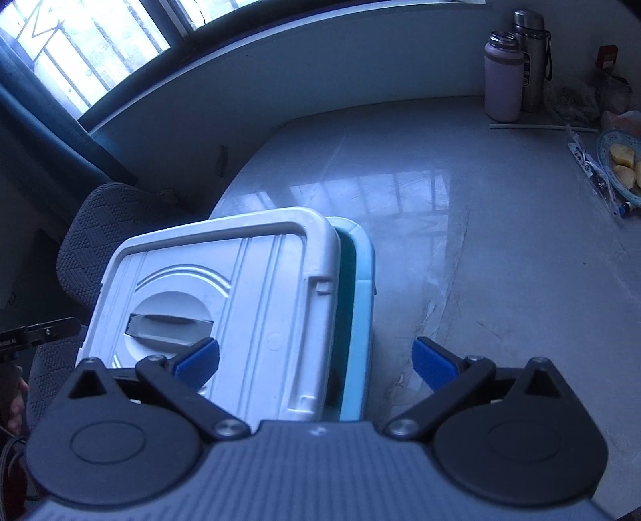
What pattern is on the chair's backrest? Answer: The chair's backrest has a quilted, zigzag-like pattern.
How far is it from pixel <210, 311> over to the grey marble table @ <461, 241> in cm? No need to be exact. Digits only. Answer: 31
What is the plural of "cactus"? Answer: The plural of "cactus" is "cacti" or "cactuses".
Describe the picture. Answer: A gripper with blue pads faces a light blue box with a white lid, with two bottles and a bowl of food farther back by a window.
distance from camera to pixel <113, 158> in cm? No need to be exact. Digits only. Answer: 78
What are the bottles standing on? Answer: A shiny grey surface
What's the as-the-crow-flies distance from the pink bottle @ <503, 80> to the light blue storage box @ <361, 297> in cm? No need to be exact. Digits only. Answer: 50
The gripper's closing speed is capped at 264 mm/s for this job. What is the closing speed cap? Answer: The gripper's closing speed is capped at 264 mm/s.
